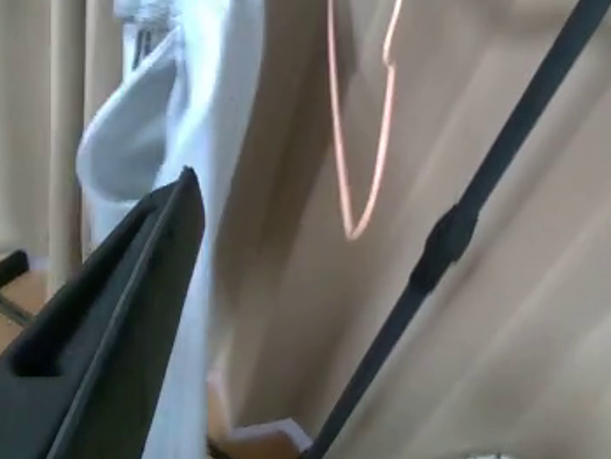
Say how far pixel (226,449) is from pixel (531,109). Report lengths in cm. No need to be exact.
93 centimeters
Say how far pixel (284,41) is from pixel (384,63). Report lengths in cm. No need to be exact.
13 centimeters
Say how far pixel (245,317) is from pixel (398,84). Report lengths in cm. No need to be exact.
56 centimeters
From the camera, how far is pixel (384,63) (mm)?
631 millimeters
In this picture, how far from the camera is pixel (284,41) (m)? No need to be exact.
0.68 meters
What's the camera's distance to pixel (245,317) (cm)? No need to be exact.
104 centimeters
